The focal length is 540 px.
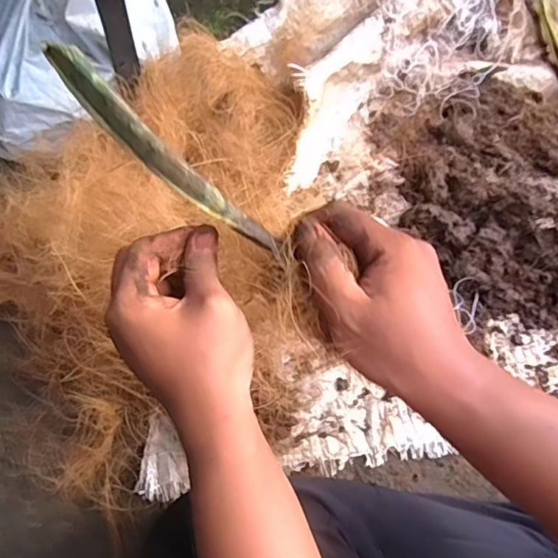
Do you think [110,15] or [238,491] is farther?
[110,15]

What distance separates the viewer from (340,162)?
0.704m

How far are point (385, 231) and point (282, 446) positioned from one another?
0.315 m

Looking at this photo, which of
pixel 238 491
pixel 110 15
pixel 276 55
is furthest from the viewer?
pixel 276 55

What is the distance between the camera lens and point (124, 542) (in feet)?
1.684

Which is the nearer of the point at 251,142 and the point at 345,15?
the point at 251,142

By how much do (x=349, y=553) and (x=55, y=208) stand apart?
35.7 cm

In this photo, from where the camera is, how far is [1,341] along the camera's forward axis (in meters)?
0.590

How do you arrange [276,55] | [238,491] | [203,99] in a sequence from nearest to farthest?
[238,491], [203,99], [276,55]

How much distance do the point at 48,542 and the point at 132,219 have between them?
34.1cm

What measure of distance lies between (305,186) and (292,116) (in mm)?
84

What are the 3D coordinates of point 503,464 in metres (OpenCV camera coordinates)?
(0.132, 0.111, 0.319)

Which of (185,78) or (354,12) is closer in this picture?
(185,78)

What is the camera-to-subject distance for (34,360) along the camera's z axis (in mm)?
528

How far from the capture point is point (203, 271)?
0.336m

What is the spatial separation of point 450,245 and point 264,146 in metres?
0.241

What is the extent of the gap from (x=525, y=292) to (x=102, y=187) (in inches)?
18.70

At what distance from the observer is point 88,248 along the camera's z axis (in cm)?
45.3

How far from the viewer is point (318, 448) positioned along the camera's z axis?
1.860 ft

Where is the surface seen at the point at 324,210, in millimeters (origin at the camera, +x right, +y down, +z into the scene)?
(28, -41, 343)

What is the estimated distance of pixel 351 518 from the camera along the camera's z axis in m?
0.410

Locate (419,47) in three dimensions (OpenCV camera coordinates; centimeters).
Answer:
(18.2, -30.0, 76.2)

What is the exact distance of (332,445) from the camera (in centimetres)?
57.0
